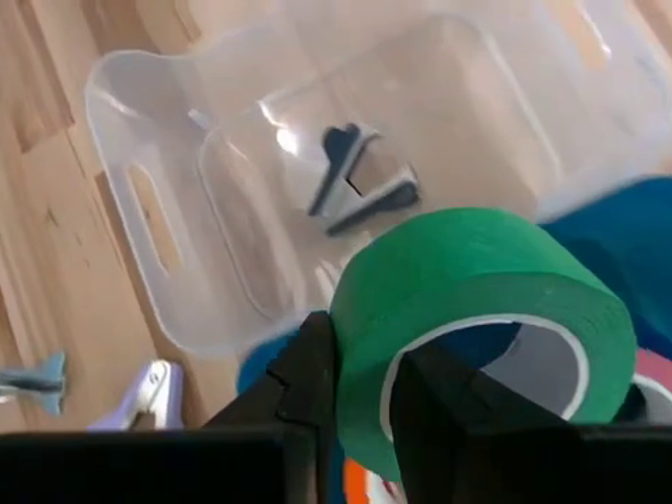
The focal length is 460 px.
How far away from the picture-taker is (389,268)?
88mm

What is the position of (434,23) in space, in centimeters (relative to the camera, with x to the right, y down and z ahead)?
(5.4, -12.6, 24.9)

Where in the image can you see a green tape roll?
(478, 329)

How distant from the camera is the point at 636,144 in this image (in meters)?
0.22

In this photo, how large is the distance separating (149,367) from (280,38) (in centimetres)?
20.5

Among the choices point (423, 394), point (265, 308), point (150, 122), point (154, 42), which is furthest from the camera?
point (154, 42)

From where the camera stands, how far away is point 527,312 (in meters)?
0.08

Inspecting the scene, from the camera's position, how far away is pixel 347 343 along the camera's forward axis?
0.276 feet

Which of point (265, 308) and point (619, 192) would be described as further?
point (265, 308)

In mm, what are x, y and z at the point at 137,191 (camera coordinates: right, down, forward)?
(-122, -37, 272)

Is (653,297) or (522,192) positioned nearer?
(653,297)

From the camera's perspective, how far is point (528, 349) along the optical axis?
10.8 cm

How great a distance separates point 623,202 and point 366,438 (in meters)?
0.14

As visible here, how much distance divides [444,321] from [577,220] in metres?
0.11

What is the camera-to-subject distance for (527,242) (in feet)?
0.29

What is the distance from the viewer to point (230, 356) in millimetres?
250

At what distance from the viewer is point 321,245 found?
247mm

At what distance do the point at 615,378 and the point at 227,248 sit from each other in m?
0.20
